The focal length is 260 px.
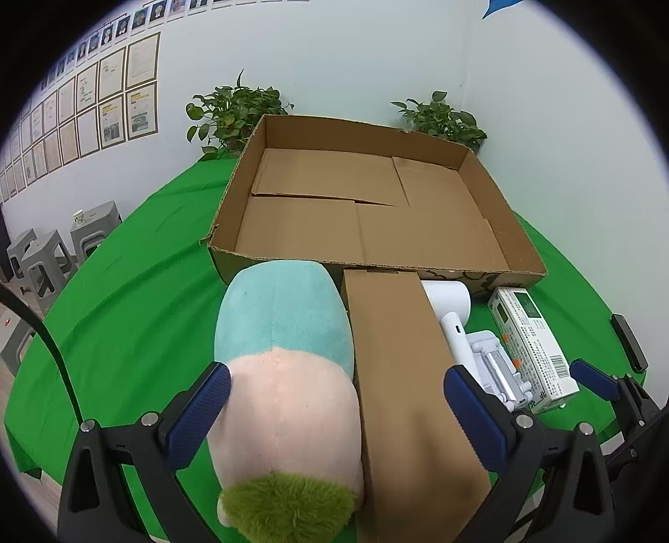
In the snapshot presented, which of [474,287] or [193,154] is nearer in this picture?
[474,287]

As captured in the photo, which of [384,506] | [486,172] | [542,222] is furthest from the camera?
[542,222]

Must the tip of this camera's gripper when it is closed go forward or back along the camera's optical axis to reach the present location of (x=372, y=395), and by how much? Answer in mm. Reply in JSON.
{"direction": "forward", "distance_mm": 25}

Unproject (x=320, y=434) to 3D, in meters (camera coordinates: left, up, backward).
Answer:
(0.007, -0.064, -0.100)

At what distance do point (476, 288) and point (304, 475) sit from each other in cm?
30.8

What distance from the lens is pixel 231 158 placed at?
0.819 m

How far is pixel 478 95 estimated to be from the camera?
840 mm

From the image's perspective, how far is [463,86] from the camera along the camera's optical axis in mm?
928

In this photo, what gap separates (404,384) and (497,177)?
1.096 meters

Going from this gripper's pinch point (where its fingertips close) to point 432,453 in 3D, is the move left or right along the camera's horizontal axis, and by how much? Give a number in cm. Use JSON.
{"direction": "right", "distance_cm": 5.9}

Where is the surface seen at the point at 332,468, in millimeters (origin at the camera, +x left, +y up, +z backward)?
(2, -80, -94)

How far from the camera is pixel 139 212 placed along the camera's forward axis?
1.500ft

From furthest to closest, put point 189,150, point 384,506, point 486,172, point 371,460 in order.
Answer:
1. point 189,150
2. point 486,172
3. point 371,460
4. point 384,506

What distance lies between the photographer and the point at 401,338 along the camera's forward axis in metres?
0.193

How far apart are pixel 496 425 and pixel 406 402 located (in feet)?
0.317

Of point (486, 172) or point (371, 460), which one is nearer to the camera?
point (371, 460)

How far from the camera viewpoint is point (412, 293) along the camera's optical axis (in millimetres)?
231

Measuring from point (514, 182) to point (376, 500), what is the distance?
3.562 feet

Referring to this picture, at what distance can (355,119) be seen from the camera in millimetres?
1111

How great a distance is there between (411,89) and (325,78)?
44.2cm

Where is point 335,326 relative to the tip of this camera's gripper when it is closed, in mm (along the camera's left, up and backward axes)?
(0, 12, -20)

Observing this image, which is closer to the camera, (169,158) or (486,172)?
(486,172)

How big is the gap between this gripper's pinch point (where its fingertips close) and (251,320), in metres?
0.051

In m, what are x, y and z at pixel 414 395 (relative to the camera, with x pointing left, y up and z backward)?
(-0.052, -0.071, -0.156)

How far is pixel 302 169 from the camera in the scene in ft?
1.411

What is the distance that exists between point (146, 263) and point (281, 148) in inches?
13.64

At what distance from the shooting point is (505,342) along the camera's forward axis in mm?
273
